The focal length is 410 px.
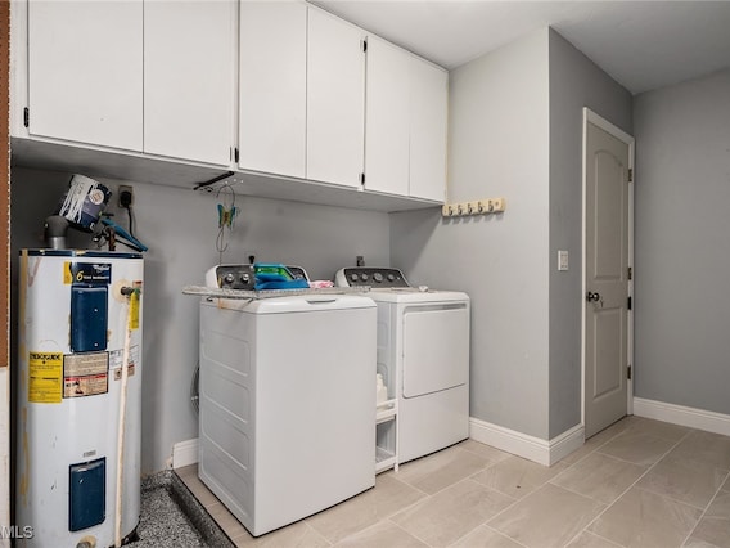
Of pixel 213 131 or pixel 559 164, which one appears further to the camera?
pixel 559 164

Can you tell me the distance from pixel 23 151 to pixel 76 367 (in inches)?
34.5

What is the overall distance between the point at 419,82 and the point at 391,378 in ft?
6.23

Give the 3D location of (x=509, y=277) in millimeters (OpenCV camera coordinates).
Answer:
(889, 20, 2569)

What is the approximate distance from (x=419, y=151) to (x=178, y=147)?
1.54 m

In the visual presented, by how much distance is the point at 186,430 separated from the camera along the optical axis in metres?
2.28

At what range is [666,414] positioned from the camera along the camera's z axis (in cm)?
316

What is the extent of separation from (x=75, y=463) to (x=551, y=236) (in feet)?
8.27

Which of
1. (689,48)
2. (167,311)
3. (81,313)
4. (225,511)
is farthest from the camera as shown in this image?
(689,48)

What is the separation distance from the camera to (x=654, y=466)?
239 centimetres

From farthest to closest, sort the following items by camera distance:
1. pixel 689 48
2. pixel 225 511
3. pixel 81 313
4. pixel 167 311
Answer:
1. pixel 689 48
2. pixel 167 311
3. pixel 225 511
4. pixel 81 313

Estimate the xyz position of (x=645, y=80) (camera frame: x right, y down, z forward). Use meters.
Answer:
(2.07, -1.43, 3.10)

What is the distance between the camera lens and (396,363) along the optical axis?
229 cm

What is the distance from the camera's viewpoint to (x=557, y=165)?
2.47 m

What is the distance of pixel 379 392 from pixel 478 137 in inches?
69.0

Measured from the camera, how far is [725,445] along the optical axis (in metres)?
2.71

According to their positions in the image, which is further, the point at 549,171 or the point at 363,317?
the point at 549,171

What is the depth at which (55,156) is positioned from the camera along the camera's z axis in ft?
5.52

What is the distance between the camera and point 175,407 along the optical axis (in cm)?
225

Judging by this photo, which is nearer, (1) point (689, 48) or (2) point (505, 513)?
(2) point (505, 513)

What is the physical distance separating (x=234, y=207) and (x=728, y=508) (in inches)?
113

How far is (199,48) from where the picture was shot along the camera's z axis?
179cm

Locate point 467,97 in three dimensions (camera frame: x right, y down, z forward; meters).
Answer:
(0.69, -1.20, 2.82)
